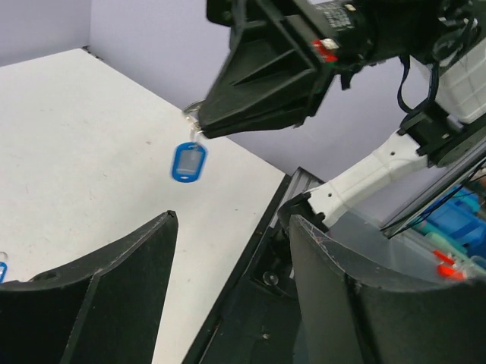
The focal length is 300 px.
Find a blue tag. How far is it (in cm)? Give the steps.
Location: (190, 155)
Edge pixels: (183, 182), (193, 143)
Size in pixels = √((193 − 183)² + (182 − 143)²) = 40 px
Physical size ≈ 2.5 cm
Depth = focal length × physical size / size in pixels = 300 × 2.5 / 40 = 18.8 cm
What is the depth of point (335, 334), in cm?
7.4
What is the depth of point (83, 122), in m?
0.655
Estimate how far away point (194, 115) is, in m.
0.190
